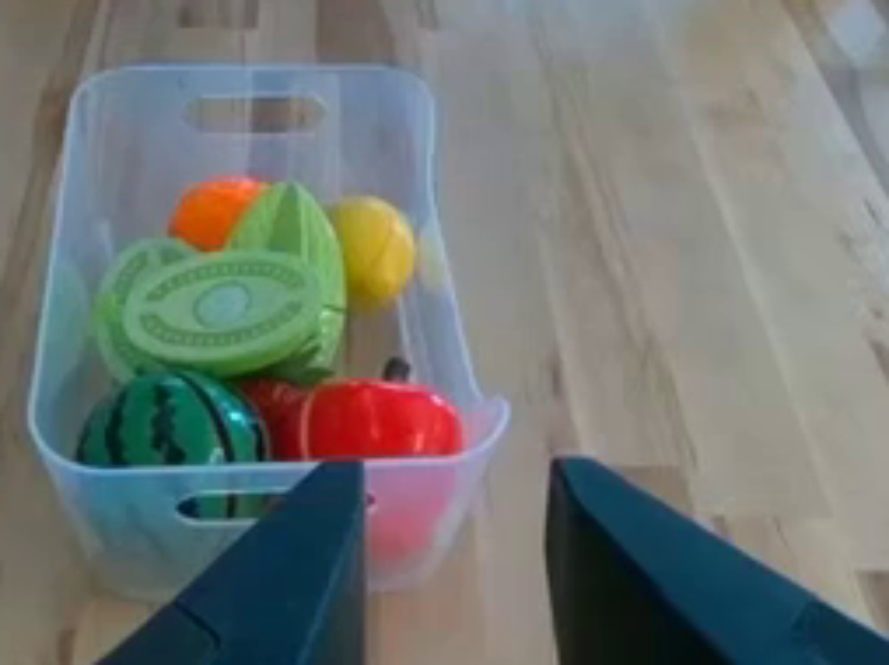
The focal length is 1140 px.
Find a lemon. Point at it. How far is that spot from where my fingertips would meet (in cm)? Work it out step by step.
Where the fingertips would meet: at (466, 507), depth ≈ 10.9 cm
Lemon: at (372, 250), depth ≈ 39.9 cm
Forward = object depth − fingertip depth = 39.9 − 10.9 = 29.0 cm
Right of the fingertips ≈ -0.5 cm
Down from the fingertips ≈ -4.1 cm
Distance = √(forward² + right² + down²) = √(29.0² + (-0.5)² + (-4.1)²) = 29.3 cm
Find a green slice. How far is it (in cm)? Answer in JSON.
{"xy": [215, 309], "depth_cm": 37.9}
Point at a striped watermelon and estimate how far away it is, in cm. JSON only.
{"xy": [169, 421], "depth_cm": 34.7}
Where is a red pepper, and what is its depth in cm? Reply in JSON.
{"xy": [362, 421], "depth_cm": 35.0}
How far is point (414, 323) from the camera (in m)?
0.458
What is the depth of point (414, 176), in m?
0.464
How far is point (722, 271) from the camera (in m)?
0.502
